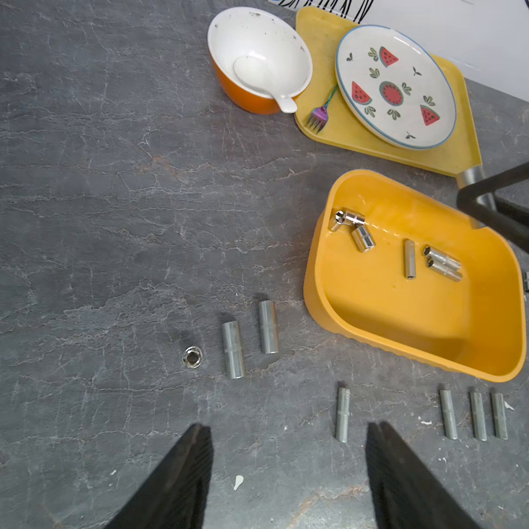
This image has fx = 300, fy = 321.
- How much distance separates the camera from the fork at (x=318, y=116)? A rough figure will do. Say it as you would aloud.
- thirty-eight centimetres
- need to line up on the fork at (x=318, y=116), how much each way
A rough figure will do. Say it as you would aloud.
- right: four centimetres, up: eight centimetres
